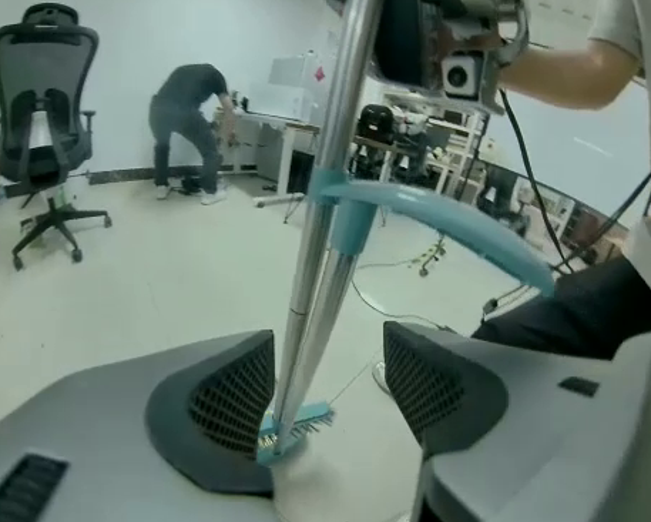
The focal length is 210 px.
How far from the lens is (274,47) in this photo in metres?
1.754

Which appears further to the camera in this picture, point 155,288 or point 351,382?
point 155,288

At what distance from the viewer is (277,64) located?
6.077 ft

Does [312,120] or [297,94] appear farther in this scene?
[312,120]

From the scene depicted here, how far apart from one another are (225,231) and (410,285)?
4.077 ft

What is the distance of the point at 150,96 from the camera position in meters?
1.305

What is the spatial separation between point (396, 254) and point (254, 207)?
4.109 ft

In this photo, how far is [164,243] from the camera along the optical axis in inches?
42.15

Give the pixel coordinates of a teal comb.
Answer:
(294, 430)

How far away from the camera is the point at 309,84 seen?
75.10 inches

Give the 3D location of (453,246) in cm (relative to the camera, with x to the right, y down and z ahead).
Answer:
(137.4, -12.6, 210.1)

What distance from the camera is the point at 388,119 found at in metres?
1.302

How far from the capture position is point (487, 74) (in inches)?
4.04

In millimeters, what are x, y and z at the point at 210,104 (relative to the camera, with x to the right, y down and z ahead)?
(-1276, -1638, 1775)

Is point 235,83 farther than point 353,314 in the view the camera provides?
Yes

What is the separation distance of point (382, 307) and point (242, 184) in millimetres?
1983

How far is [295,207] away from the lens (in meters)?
1.970

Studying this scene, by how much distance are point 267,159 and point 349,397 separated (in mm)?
2561
